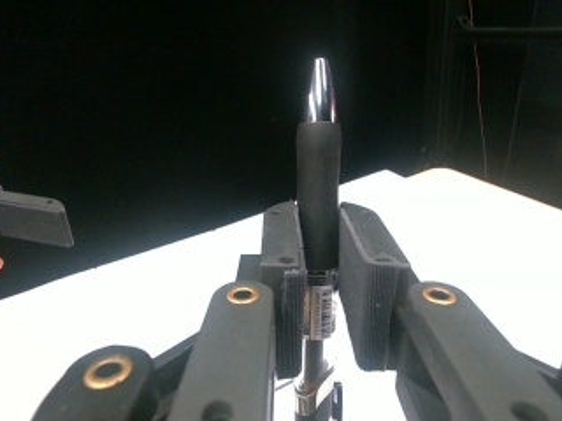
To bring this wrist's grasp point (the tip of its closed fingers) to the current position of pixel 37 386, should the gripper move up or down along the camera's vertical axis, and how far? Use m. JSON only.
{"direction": "down", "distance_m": 0.119}

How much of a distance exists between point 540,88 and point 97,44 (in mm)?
1315

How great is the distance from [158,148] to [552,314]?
821 mm

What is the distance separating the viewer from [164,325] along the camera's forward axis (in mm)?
310

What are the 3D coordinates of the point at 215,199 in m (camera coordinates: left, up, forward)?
(0.172, 0.030, 0.998)

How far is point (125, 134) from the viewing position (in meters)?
0.860

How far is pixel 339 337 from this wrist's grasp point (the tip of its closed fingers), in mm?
191

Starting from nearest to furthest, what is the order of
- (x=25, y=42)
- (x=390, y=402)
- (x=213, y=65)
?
(x=390, y=402) → (x=25, y=42) → (x=213, y=65)

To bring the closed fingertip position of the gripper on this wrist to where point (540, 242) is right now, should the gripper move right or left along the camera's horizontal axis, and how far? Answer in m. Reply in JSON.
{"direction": "right", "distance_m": 0.231}

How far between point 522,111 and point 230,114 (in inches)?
39.65

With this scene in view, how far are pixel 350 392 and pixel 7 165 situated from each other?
846 mm

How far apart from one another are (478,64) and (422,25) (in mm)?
242

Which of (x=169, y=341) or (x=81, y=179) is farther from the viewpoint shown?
(x=81, y=179)

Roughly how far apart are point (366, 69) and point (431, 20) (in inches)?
10.97

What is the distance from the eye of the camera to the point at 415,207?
431 mm

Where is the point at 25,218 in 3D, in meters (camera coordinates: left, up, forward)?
(0.134, -0.004, 0.197)

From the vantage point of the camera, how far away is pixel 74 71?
79.0 centimetres

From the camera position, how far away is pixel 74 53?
2.569ft

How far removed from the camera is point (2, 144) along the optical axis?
773 millimetres

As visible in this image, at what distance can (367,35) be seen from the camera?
1116mm

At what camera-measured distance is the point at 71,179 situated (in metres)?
0.838

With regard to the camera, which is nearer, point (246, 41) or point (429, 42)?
point (246, 41)

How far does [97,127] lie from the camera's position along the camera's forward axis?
83.4cm

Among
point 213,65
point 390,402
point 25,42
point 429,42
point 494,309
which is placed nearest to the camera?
point 390,402

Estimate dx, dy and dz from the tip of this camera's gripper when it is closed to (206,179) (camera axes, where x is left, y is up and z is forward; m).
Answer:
(0.198, 0.085, 0.862)

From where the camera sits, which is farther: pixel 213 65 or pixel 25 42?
pixel 213 65

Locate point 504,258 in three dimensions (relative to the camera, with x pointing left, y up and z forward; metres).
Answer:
(-0.197, -0.043, 0.337)
